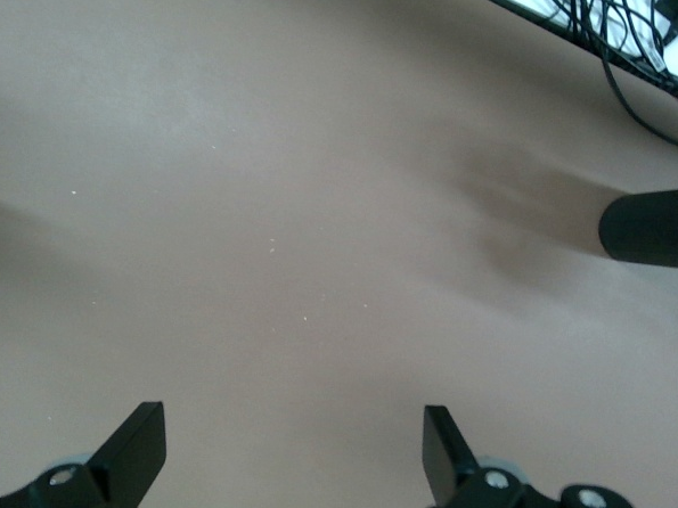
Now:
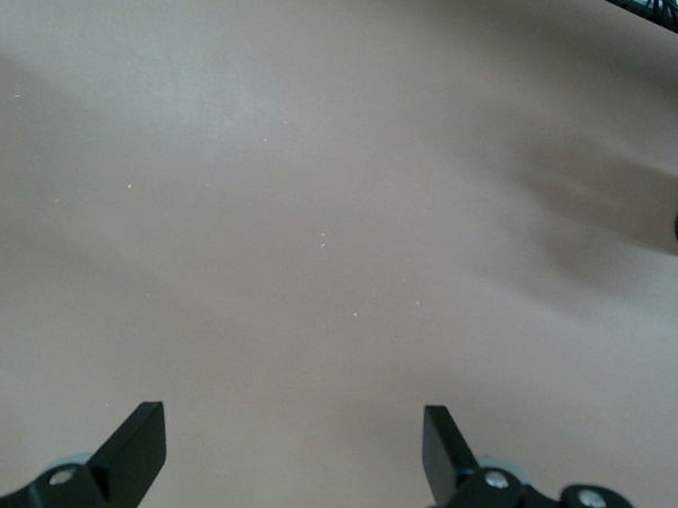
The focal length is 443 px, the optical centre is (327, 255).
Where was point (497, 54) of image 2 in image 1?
[435, 68]
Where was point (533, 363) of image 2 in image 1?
[475, 361]
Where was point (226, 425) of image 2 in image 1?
[176, 433]
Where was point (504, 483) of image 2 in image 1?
on the gripper
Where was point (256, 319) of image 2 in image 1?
[206, 325]
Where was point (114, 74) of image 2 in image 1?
[57, 79]
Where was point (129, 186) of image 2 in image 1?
[73, 192]
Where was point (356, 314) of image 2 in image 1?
[305, 318]
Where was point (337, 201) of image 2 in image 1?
[286, 207]
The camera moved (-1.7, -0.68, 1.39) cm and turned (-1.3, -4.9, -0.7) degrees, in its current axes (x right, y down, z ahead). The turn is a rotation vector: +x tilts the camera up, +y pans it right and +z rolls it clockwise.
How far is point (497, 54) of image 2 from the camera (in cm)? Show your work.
Match in image 1: (435, 68)
Lens distortion: small
Corrected for the turn = (435, 68) rotated by (1.3, 4.9, 0.7) degrees = (480, 53)
Parallax in x = 480 − 497 = -17 px
Pixels from centre = 480 − 327 = 153 px
Depth = (focal length × move right − pixels from centre × move ahead) ÷ parallax = (443 × (-1.7) − 153 × 1.39) ÷ (-17) = (-753.1 − 212.67) ÷ (-17) = -965.77 ÷ (-17) = 56.8 cm
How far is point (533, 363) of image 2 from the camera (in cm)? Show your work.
Match in image 1: (475, 361)
Lens distortion: small
Corrected for the turn = (475, 361) rotated by (1.3, 4.9, 0.7) degrees = (516, 356)
Parallax in x = 516 − 533 = -17 px
Pixels from centre = 516 − 327 = 189 px
Depth = (focal length × move right − pixels from centre × move ahead) ÷ parallax = (443 × (-1.7) − 189 × 1.39) ÷ (-17) = (-753.1 − 262.71) ÷ (-17) = -1015.81 ÷ (-17) = 59.8 cm
